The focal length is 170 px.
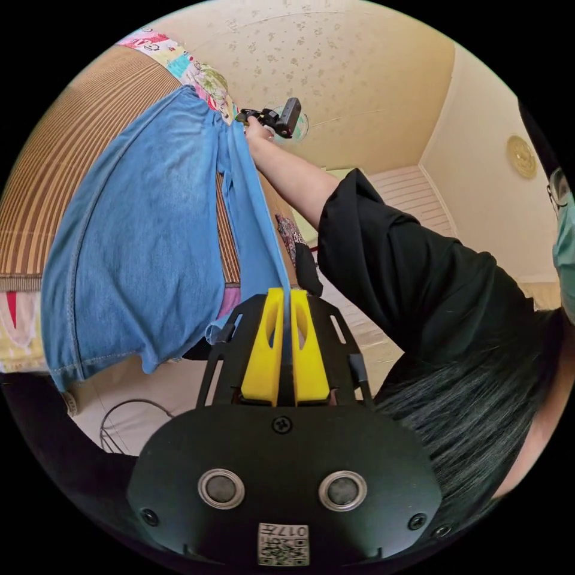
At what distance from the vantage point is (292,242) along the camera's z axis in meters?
0.88

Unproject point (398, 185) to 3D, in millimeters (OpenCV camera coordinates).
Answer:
(1623, -1607, 1946)

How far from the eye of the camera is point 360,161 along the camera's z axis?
1753 mm

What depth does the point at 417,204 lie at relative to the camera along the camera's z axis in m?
1.89

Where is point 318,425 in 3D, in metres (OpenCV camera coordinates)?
(0.009, 0.044, 0.046)

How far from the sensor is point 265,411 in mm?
50

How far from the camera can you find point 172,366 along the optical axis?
1.947 feet

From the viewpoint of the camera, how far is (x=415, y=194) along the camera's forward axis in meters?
1.88

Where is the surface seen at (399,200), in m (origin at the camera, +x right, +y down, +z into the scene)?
(1.602, -1.358, 1.970)

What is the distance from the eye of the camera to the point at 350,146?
149.4cm

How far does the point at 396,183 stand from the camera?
6.402ft

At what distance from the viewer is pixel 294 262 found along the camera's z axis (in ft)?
2.88
